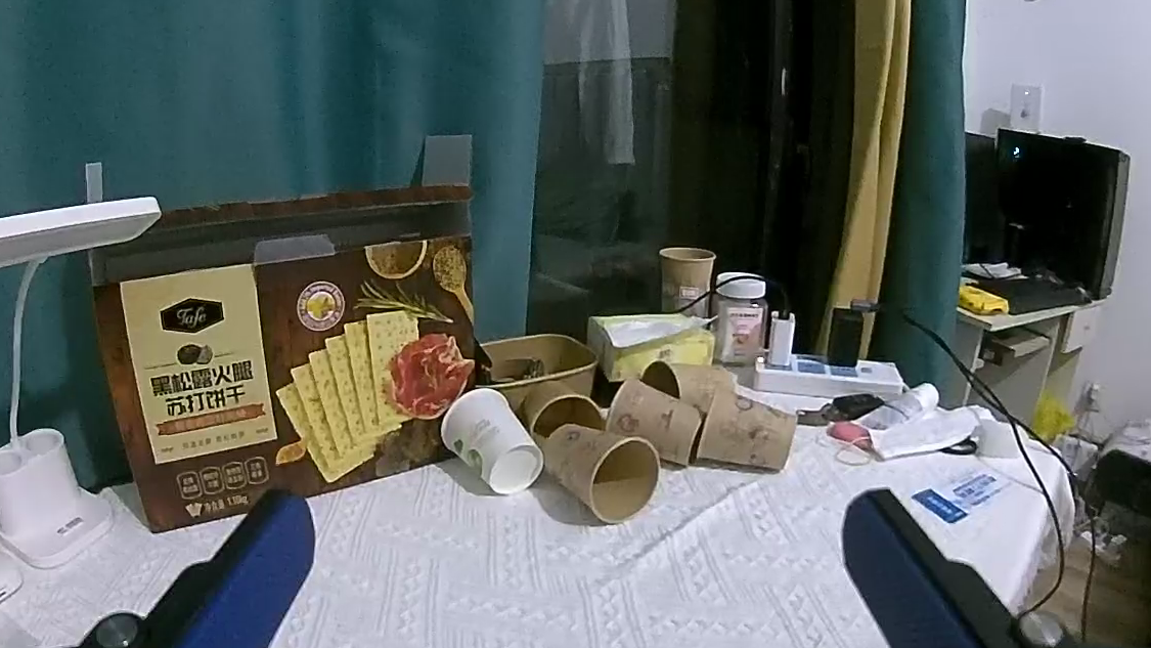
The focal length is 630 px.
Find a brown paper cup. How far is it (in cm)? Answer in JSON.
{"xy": [750, 433], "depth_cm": 56.3}
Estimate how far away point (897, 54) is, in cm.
102.4
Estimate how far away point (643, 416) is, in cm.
57.5
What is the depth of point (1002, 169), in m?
1.62
